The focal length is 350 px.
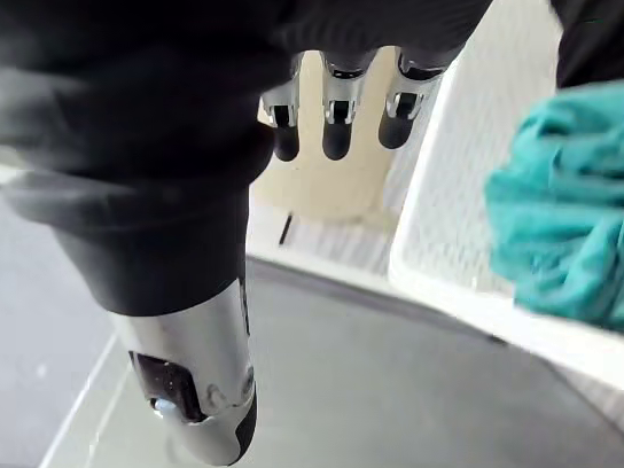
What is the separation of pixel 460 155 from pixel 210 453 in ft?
1.24

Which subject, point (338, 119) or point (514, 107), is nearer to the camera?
point (338, 119)

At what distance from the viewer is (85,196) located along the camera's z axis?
4.8cm

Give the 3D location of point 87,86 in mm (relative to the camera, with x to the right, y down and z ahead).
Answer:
(-26, -17, 40)

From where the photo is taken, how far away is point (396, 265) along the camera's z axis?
0.37 m

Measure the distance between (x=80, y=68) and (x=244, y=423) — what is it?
0.08m

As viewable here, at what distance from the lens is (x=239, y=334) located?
2.91 inches

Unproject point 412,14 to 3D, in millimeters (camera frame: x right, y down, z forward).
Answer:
(18, -40, 64)

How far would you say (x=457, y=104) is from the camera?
0.39 m

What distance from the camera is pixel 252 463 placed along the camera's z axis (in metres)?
0.36

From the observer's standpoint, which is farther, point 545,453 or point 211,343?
point 545,453

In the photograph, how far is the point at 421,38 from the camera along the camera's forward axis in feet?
0.24

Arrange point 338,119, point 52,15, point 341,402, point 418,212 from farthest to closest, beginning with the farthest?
1. point 341,402
2. point 418,212
3. point 338,119
4. point 52,15

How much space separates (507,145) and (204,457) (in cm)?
41.5

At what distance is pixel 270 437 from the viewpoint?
402 mm

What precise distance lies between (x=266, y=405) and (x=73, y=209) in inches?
18.37

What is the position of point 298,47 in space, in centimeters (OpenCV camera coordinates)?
(-0.2, -3.4, 6.4)

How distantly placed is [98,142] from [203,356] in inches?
1.72

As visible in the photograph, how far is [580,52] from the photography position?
0.904 feet

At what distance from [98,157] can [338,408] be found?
0.52m

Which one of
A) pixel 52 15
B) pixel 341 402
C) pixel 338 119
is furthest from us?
pixel 341 402

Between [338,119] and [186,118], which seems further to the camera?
[338,119]

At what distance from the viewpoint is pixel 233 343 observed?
2.83 inches
